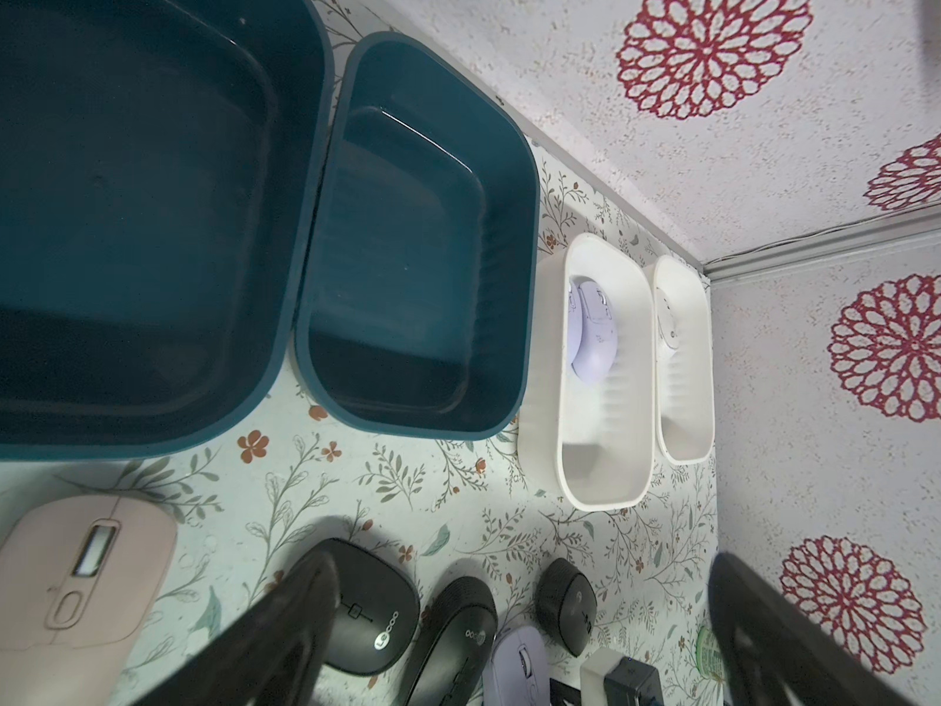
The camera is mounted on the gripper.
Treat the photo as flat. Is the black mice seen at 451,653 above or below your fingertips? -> below
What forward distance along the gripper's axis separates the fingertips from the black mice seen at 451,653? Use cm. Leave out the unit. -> 9.8
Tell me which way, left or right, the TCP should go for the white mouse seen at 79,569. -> left
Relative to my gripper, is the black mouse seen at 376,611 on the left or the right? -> left
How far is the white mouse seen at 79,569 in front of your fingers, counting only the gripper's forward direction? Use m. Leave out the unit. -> 0.046
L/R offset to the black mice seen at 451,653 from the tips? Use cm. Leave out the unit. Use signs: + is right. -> -5.5
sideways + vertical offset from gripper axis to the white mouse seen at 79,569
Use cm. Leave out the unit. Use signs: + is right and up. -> [-18.9, -6.4]
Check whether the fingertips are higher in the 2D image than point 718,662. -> yes
